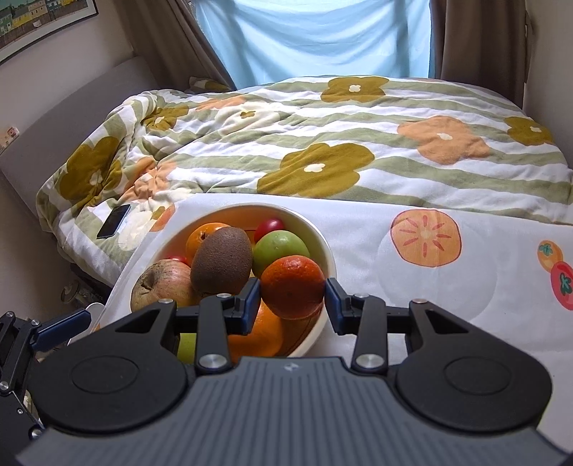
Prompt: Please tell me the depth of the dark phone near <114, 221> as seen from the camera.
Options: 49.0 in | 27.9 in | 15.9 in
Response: 27.9 in

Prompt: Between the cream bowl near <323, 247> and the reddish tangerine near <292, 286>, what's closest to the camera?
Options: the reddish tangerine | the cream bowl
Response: the reddish tangerine

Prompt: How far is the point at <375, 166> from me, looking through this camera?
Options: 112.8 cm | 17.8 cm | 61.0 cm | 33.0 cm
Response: 61.0 cm

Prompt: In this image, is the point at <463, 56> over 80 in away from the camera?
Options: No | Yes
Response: No

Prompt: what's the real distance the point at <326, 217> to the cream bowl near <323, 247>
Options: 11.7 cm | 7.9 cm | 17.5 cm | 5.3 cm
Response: 7.9 cm

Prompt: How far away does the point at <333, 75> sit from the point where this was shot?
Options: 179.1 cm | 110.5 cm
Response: 110.5 cm

